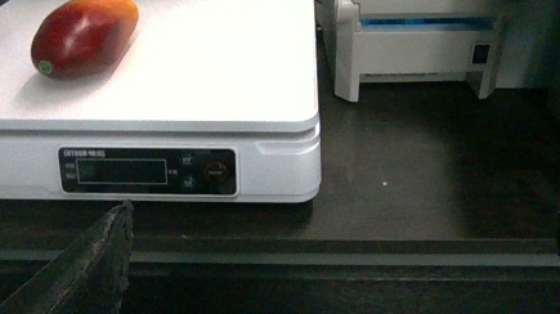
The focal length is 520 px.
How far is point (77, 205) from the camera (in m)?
0.412
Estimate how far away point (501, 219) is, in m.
0.406
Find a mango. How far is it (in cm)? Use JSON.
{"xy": [84, 34], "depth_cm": 39.6}
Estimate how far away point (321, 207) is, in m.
0.418
